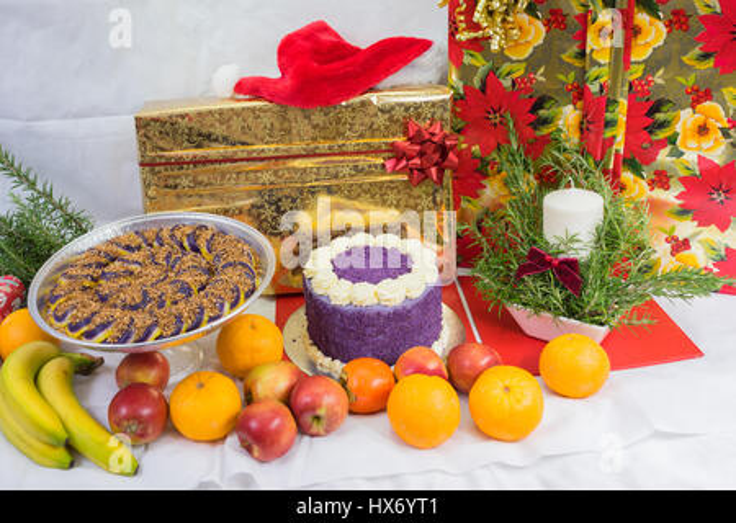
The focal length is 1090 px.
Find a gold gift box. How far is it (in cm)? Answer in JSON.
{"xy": [290, 164], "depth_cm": 135.7}
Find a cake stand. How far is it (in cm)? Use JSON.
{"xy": [169, 347], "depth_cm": 124.0}
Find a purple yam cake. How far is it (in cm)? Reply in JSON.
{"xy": [372, 298], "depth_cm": 121.3}
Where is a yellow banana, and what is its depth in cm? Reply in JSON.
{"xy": [82, 420], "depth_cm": 112.5}
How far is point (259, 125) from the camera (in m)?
1.337
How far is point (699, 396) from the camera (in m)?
1.185
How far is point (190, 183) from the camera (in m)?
1.359
